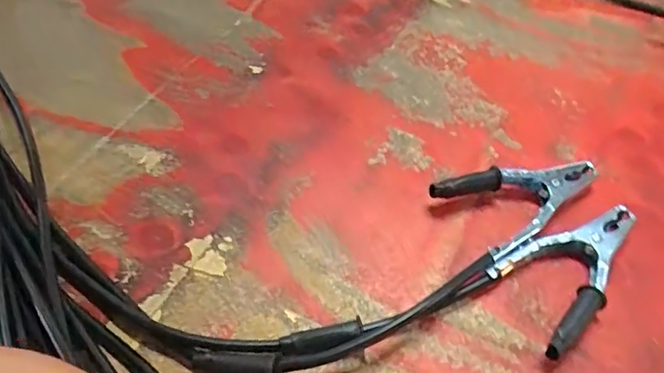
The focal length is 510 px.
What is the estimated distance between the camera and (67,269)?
413mm

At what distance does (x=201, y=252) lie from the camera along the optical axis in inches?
16.76

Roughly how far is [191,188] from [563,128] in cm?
36.6

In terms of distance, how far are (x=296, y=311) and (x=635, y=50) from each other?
1.586ft

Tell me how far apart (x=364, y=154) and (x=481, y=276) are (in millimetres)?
161

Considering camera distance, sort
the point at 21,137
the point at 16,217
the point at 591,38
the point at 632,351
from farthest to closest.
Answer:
the point at 591,38, the point at 21,137, the point at 16,217, the point at 632,351

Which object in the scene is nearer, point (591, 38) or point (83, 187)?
point (83, 187)

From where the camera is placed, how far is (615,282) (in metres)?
0.392

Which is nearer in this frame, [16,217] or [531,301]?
[531,301]

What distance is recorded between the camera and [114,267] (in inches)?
16.53

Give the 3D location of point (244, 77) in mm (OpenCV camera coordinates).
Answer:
(-94, -118, 549)

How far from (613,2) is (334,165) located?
44.4cm

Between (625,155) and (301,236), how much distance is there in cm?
32.3

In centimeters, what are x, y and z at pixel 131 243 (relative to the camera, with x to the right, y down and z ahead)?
(-16.9, 4.8, 43.2)

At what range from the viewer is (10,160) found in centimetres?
48.7

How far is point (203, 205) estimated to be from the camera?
45.5 centimetres

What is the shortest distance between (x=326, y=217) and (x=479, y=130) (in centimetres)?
18.6

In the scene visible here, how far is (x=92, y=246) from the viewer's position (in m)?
0.433

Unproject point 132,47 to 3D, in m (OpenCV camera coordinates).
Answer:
(-0.232, -0.162, 0.593)

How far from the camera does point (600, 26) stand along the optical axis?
0.596 m

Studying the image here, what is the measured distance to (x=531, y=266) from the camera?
415mm

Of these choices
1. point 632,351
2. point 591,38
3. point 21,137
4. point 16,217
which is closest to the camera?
point 632,351
